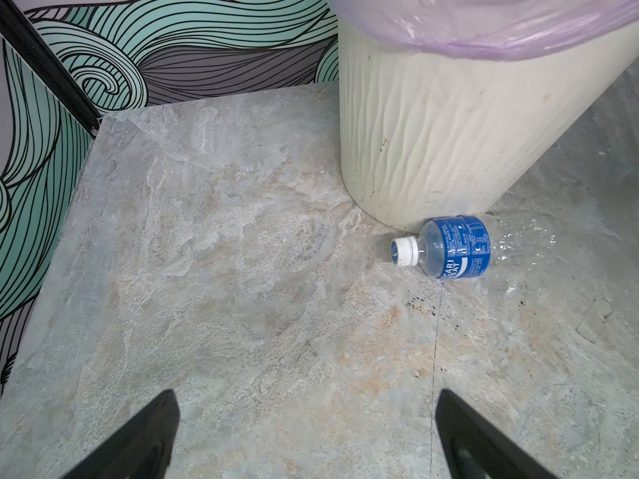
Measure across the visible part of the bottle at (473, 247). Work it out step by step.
True size ≈ 5.8 cm
Edge pixels: (471, 216), (476, 275)
Size in the image = √((476 - 471)² + (275 - 216)²) = 59 px
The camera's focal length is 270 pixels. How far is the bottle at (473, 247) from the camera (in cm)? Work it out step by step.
Depth = focal length × true size / size in the image = 270 × 5.8 / 59 = 26.5 cm
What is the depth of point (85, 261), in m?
0.365
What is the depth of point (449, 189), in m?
0.267
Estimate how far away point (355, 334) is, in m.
0.298
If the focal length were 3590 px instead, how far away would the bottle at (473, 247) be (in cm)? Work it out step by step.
Depth = focal length × true size / size in the image = 3590 × 5.8 / 59 = 352.9 cm
